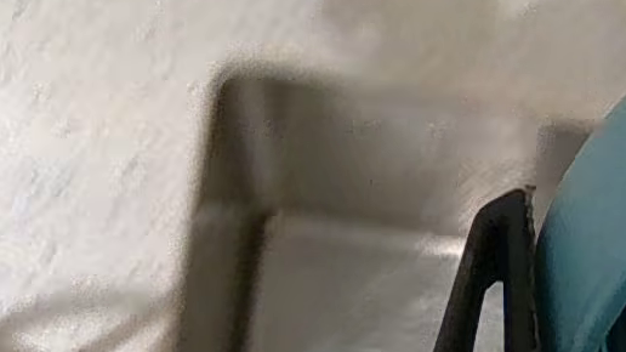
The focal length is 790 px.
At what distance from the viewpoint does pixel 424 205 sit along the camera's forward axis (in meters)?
0.456

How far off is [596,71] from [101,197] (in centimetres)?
21.3

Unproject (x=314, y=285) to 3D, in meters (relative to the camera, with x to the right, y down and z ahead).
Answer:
(0.002, 0.071, 0.513)

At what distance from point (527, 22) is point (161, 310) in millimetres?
196

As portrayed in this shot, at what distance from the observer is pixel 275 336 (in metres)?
0.505

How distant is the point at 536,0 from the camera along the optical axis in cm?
35.2

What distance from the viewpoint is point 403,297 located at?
0.514 m

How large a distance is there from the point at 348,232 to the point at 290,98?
0.582 ft

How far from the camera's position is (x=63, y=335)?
0.299 meters

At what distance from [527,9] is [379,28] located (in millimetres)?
68

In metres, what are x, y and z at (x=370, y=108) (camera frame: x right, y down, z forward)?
(0.026, -0.029, 0.352)

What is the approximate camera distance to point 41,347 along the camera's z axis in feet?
0.976

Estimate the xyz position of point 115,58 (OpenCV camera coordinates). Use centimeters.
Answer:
(-7.4, -4.4, 33.1)

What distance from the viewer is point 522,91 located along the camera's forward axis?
34.0cm

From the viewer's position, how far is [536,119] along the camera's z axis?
33.8 centimetres

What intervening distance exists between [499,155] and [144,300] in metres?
0.175

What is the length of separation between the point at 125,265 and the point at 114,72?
7.6 cm

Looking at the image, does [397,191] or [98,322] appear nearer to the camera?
[98,322]

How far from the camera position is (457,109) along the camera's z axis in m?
0.338
